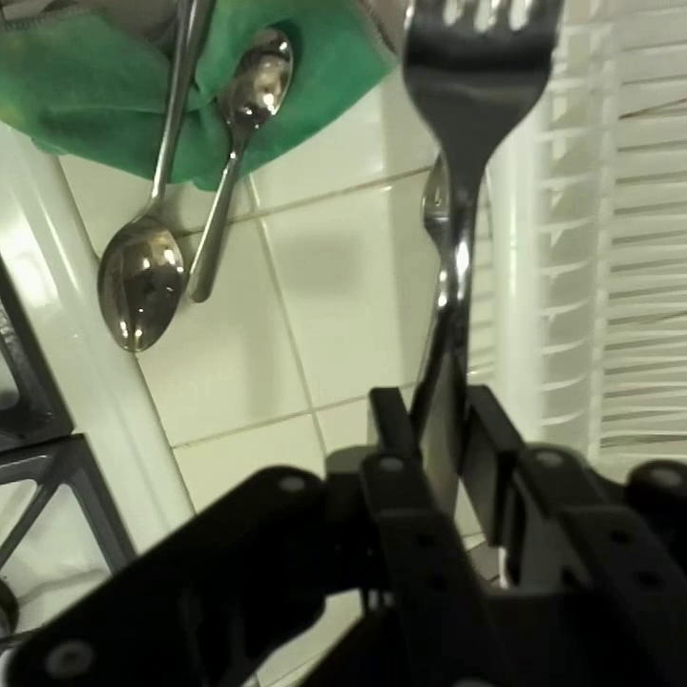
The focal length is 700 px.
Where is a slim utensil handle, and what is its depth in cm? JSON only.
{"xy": [204, 268], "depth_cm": 33.8}
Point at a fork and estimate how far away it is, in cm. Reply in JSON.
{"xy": [476, 68], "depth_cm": 13.5}
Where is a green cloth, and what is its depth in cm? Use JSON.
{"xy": [60, 74], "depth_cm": 26.4}
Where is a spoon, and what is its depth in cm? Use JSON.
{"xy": [251, 98], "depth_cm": 30.1}
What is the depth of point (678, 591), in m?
0.087
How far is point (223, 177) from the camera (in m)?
0.313
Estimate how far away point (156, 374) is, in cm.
36.7
